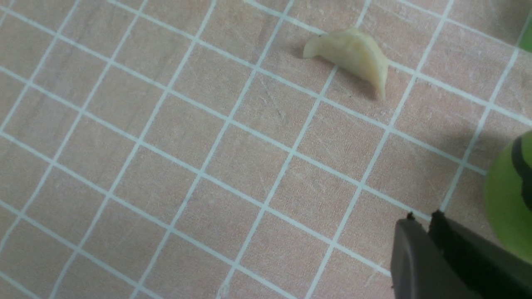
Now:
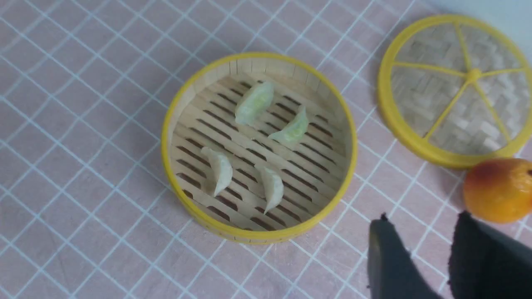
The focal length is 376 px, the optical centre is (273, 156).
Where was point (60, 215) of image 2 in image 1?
out of view
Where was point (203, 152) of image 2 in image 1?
out of view
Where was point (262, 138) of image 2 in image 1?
out of view
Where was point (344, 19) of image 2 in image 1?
out of view
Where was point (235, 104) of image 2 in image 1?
out of view
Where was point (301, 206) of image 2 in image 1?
out of view
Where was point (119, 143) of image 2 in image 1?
out of view
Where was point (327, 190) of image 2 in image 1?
out of view
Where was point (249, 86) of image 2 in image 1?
out of view
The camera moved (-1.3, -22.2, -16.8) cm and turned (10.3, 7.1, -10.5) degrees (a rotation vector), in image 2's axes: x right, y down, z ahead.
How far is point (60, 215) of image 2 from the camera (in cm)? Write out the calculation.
In image 1: out of view, so can't triangulate
Depth by eye ≈ 47.4 cm
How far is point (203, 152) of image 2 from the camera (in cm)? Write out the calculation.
In image 1: out of view, so can't triangulate
Depth by eye ≈ 47.3 cm
